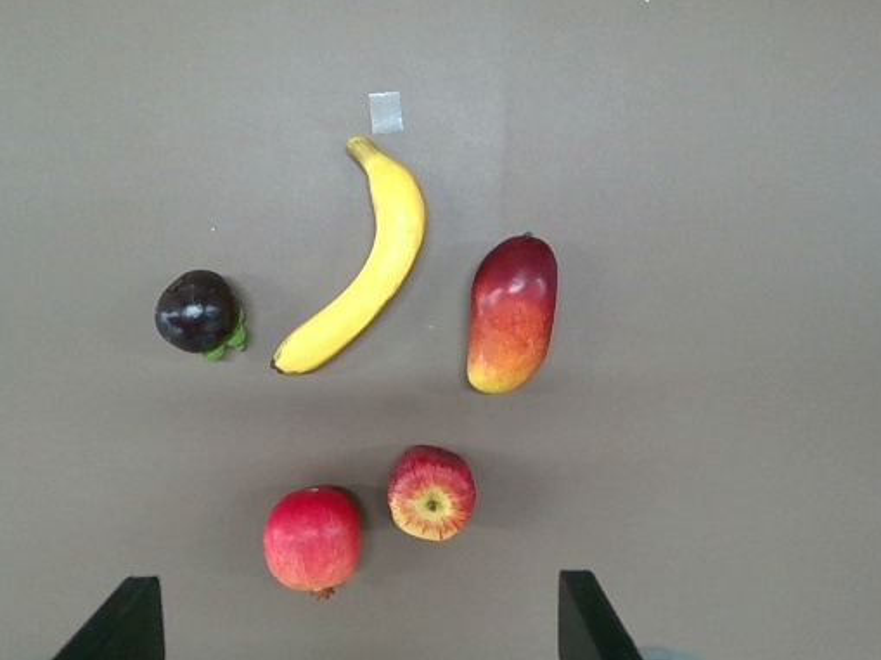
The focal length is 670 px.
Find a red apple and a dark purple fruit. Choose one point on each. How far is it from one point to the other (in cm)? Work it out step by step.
Red apple: pixel (430, 492), depth ≈ 49.5 cm
Dark purple fruit: pixel (199, 314), depth ≈ 48.9 cm
Gap in the image plane ≈ 21.3 cm
Depth gap = 49.5 - 48.9 = 0.6 cm
Total distance = √(gap in the image plane² + depth gap²) = √(21.3² + 0.6²) = 21.3 cm
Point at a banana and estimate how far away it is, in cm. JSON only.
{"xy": [341, 319], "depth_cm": 50.9}
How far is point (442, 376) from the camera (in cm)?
54.8
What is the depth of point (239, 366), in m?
0.546
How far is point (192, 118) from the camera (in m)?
0.516
